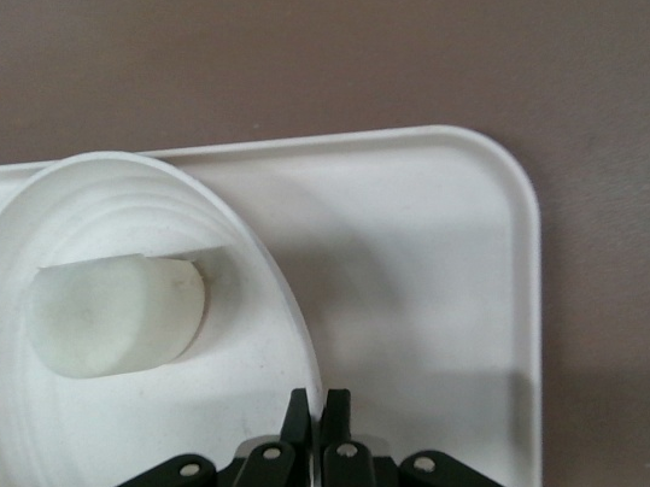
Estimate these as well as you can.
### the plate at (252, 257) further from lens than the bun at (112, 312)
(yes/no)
yes

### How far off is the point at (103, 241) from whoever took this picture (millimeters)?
206 mm

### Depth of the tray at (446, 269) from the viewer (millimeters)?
166 mm

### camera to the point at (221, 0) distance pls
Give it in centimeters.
19.9 cm

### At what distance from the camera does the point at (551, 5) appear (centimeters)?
15.6 cm

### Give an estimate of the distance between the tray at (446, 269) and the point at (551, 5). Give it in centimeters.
9.8 cm

